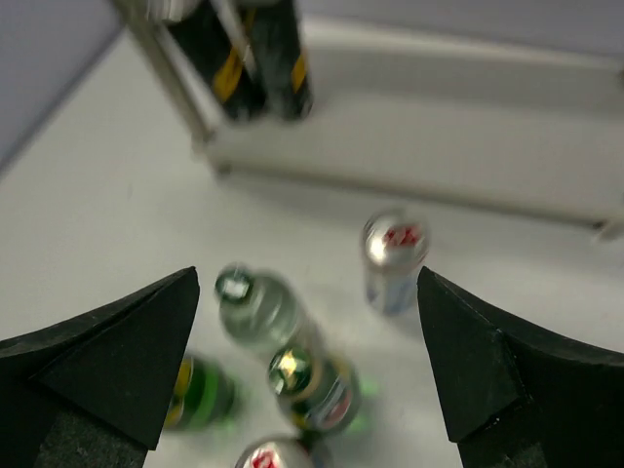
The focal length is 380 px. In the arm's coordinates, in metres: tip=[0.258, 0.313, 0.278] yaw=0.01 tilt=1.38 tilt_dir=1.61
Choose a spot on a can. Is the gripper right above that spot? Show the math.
Can: at (395, 238)
Going straight down, the gripper lands at: (361, 380)
Error right in the picture ~ 0.042 m
Error up in the picture ~ 0.089 m
Picture right, in the arm's axes = (cos(yaw), sin(yaw)) = (cos(0.01), sin(0.01)) = (1.000, 0.010)
Picture up, in the arm's axes = (-sin(yaw), cos(yaw)) = (-0.010, 1.000)
Move = error right * picture right + error up * picture up = 0.042 * (1.000, 0.010) + 0.089 * (-0.010, 1.000) = (0.041, 0.089) m
Goal = tip + move = (0.258, 0.313) + (0.041, 0.089) = (0.299, 0.402) m
Distance to move = sqrt(0.041**2 + 0.089**2) = 0.098 m
Lined up (within 0.02 m)? 0.098 >= 0.02, so no
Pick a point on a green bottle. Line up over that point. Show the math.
Green bottle: at (205, 392)
Going straight down, the gripper lands at: (361, 380)
Error right in the picture ~ -0.128 m
Error up in the picture ~ -0.019 m
Picture right, in the arm's axes = (cos(yaw), sin(yaw)) = (cos(0.01), sin(0.01)) = (1.000, 0.010)
Picture up, in the arm's axes = (-sin(yaw), cos(yaw)) = (-0.010, 1.000)
Move = error right * picture right + error up * picture up = -0.128 * (1.000, 0.010) + (-0.019) * (-0.010, 1.000) = (-0.128, -0.020) m
Goal = tip + move = (0.258, 0.313) + (-0.128, -0.020) = (0.130, 0.293) m
Distance to move = sqrt((-0.128)**2 + (-0.020)**2) = 0.130 m
Lined up to begin with (within 0.02 m)? 0.130 >= 0.02, so no
